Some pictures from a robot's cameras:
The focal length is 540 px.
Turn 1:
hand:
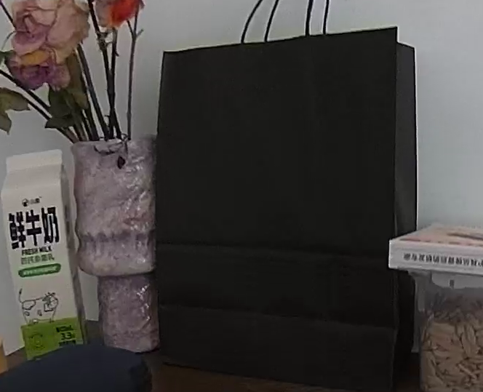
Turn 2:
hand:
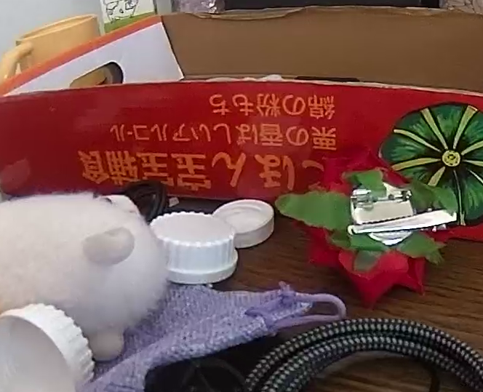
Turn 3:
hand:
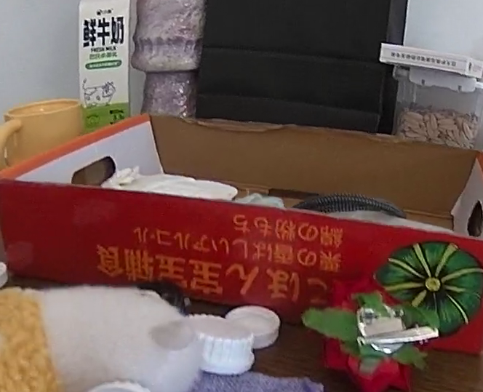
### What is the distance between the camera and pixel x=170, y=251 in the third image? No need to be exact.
Approximately 12 in.

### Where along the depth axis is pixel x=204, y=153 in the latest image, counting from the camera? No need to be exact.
The camera is 21 in from pixel x=204, y=153 in the latest image.

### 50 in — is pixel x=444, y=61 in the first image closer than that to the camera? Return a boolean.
True

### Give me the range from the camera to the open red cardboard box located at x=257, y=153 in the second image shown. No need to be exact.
Close to 10 in.

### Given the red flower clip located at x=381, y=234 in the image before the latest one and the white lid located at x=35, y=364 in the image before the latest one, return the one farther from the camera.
I think the red flower clip.

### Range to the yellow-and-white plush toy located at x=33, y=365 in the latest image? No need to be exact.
Its depth is about 7 in.

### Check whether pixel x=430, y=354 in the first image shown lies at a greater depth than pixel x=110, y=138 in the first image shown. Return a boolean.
False

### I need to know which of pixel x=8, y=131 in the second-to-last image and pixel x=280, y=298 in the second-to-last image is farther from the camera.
Pixel x=8, y=131 in the second-to-last image is more distant.

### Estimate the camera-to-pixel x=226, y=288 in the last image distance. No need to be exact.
Maybe 12 in.

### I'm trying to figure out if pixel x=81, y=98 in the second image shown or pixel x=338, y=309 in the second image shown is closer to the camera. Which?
That's pixel x=338, y=309 in the second image shown.

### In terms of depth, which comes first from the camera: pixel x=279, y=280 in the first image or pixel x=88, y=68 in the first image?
Pixel x=279, y=280 in the first image, by the look of it.

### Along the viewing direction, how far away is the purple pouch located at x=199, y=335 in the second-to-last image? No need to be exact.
Looks like 6 in.

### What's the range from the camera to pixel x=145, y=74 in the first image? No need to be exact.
Maybe 27 in.

